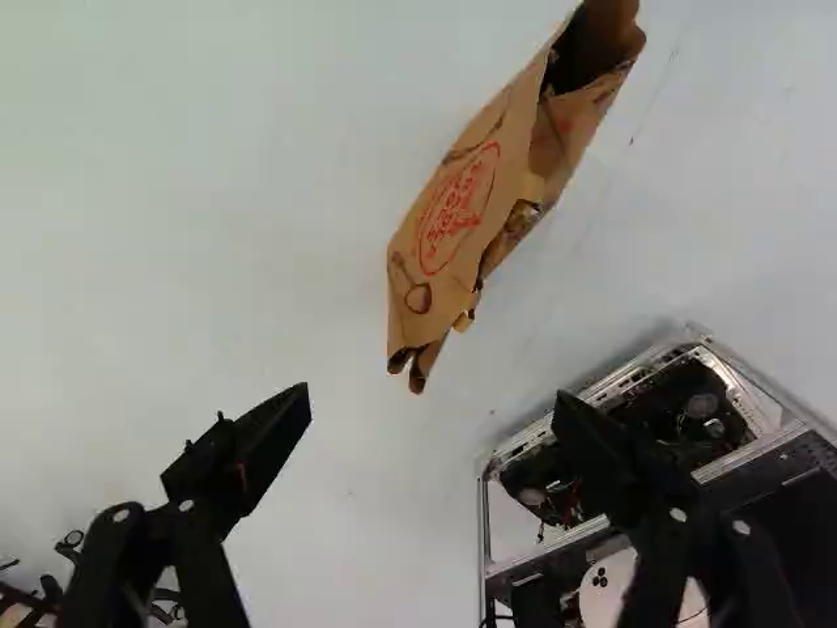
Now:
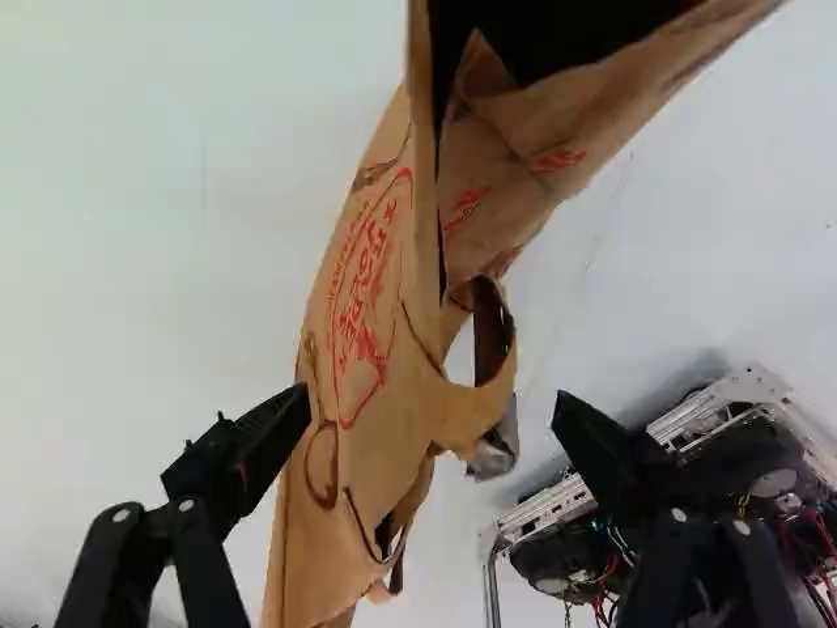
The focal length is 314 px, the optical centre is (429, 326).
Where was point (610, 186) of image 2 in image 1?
[601, 187]
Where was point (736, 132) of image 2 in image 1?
[683, 162]
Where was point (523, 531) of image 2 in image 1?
[513, 454]
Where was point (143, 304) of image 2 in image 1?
[264, 230]
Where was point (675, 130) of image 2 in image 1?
[644, 156]
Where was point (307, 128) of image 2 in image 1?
[415, 125]
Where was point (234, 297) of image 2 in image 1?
[333, 233]
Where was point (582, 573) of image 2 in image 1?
[557, 484]
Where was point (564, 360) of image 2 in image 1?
[559, 313]
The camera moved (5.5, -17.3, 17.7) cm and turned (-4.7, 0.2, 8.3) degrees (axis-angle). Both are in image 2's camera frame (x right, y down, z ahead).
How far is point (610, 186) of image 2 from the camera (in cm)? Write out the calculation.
Match in image 1: (601, 187)
Lens distortion: small
With the camera's turn undone = (601, 187) rotated by (4.7, -0.2, -8.3) degrees = (583, 131)
Parallax in y = 131 − 186 = -55 px
Pixels from centre = 131 − 326 = -195 px
Depth = (focal length × move down − pixels from centre × move ahead) / parallax = (314 × (-17.3) − (-195) × 17.7) / (-55) = (-5432.2 − (-3451.5)) / (-55) = -1980.7 / (-55) = 36.0 cm
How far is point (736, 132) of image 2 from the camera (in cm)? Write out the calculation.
Match in image 1: (683, 162)
Lens distortion: too large to triangulate
Estimated depth ≈ 32.2 cm
